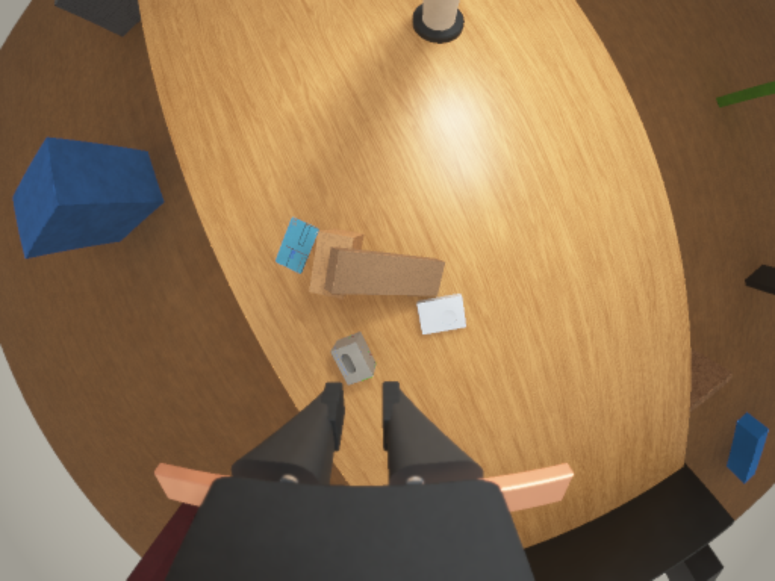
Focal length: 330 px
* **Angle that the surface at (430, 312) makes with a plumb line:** 90°
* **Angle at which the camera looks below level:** 77°
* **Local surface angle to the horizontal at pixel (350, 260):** 40°
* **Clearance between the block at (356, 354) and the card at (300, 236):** 135 millimetres
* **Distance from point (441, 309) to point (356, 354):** 157 millimetres
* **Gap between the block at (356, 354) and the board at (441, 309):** 100 millimetres
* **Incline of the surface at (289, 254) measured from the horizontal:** 0°
